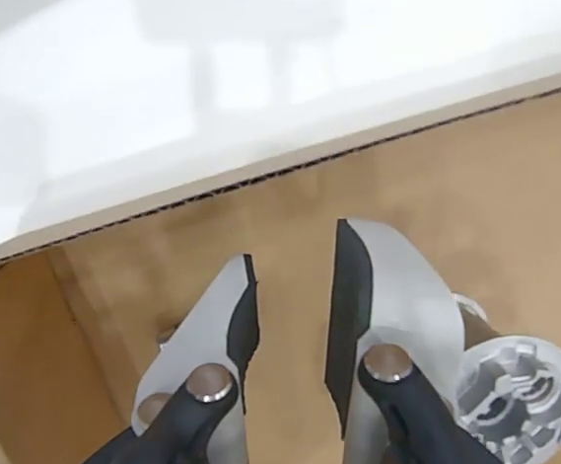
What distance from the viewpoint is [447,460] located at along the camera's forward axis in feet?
0.231

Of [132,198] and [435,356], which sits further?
[132,198]

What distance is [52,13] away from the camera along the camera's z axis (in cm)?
16.0

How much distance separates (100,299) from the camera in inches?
7.34

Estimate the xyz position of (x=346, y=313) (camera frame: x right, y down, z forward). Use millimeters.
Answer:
(14, 19, 110)

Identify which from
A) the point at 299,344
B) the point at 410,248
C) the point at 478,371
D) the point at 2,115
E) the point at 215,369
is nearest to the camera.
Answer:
the point at 215,369

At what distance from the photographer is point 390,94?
176mm

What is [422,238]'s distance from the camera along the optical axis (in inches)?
7.50

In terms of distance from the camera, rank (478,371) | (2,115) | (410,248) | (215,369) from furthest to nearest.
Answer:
(2,115) > (478,371) > (410,248) > (215,369)

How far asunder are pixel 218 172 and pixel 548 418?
0.140 m

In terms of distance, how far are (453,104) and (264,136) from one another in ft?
0.241

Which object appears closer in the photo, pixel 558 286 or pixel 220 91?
pixel 220 91

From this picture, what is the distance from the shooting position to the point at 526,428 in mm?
145

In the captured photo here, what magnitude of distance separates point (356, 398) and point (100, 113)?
136mm

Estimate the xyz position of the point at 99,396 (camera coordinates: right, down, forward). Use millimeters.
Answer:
(-72, 65, 190)

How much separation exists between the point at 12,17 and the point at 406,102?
0.455 ft

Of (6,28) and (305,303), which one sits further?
(305,303)

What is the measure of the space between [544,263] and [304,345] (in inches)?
4.32

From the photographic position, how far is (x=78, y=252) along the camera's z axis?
18.0cm

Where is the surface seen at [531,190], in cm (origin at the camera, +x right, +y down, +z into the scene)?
(10.0, -1.6, 18.7)

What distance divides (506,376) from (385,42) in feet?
0.396

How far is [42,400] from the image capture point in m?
0.157

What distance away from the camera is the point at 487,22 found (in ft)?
0.557
